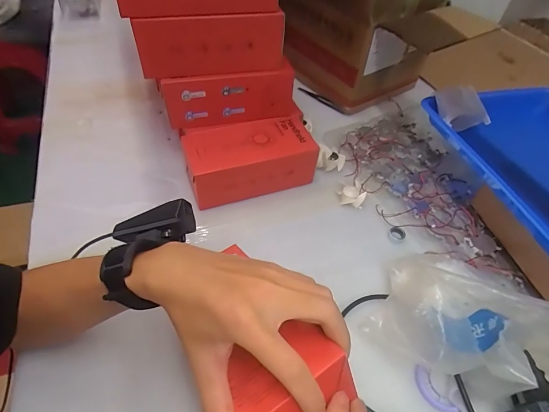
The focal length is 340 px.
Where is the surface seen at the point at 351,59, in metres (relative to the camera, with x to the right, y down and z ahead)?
(0.142, -0.268, 0.625)

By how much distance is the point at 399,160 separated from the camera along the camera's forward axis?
0.578 metres

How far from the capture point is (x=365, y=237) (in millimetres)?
483

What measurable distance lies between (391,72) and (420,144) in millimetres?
157

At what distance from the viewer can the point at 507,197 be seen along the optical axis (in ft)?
1.604

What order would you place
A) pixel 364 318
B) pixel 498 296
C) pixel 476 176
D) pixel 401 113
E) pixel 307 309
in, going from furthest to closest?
pixel 401 113, pixel 476 176, pixel 364 318, pixel 498 296, pixel 307 309

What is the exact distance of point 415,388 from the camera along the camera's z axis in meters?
0.352

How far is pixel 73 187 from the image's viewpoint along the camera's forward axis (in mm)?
511

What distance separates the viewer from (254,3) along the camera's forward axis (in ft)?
1.326

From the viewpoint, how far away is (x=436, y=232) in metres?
0.481

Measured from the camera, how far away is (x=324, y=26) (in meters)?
0.612

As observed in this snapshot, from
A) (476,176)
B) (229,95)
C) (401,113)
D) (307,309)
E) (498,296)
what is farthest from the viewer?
(401,113)

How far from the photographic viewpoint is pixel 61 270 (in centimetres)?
30.9

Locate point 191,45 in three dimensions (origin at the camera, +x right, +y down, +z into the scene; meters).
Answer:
(-0.102, -0.197, 0.420)

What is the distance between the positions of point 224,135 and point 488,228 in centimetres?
39.9

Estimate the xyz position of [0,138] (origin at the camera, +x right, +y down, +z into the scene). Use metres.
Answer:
(-1.181, -0.291, 1.475)

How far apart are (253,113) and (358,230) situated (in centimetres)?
23.2

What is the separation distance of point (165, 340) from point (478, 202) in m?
0.467

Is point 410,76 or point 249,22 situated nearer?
point 249,22

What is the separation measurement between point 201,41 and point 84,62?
2.015ft

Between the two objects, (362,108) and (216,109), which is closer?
(216,109)

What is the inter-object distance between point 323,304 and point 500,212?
0.387m

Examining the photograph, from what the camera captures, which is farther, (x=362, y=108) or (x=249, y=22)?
(x=362, y=108)
